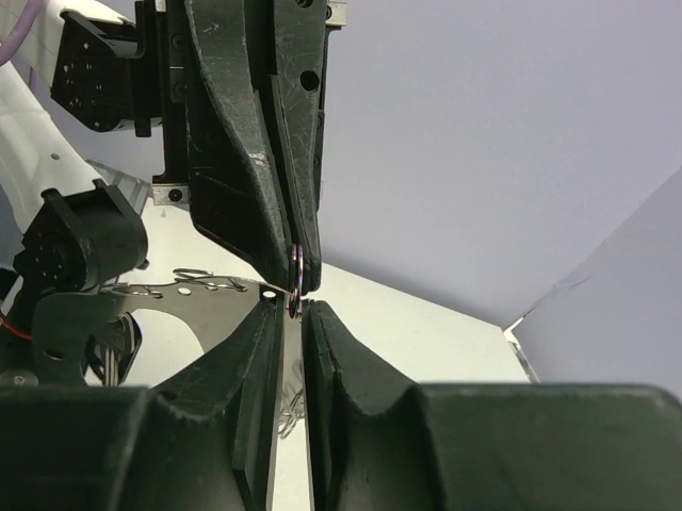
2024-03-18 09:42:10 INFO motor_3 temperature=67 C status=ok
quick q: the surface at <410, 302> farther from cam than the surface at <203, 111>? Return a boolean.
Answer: true
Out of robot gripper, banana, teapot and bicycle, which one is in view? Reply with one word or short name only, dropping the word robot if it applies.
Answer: Gripper
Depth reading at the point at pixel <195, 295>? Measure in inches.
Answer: 6.0 inches
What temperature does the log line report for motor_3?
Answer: The log line reports a temperature of 67 C for motor_3.
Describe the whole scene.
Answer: Dark gripper jaws reach in from the bottom of the view, and another black mechanical gripper comes down from above, with a small shiny ring-like metal piece where they meet. A flat metal piece with several wire loops hooked through holes along its edge is behind them, next to white and black robot arm parts. A white surface and plain pale walls fill the background.
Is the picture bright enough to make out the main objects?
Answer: Yes, the lighting is bright enough to see the main objects clearly.
